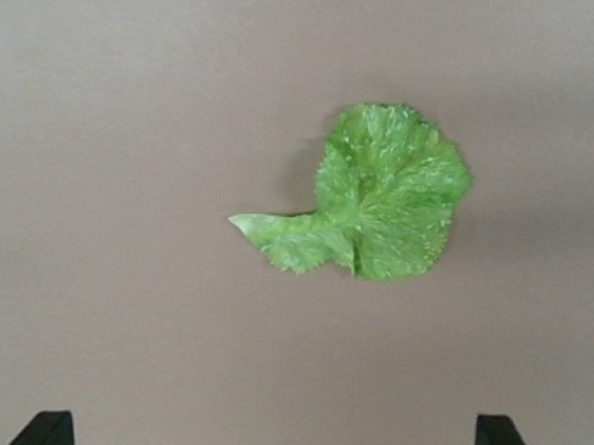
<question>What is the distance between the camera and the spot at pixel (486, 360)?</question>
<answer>Maybe 52.6 centimeters.</answer>
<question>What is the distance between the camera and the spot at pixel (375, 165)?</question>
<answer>Maybe 47.6 centimeters.</answer>
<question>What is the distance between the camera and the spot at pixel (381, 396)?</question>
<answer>Maybe 53.4 centimeters.</answer>
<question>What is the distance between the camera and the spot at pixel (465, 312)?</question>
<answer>Maybe 51.6 centimeters.</answer>
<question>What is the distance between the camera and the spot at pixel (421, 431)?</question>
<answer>Maybe 54.1 centimeters.</answer>
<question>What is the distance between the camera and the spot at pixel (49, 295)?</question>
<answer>Maybe 51.2 centimeters.</answer>
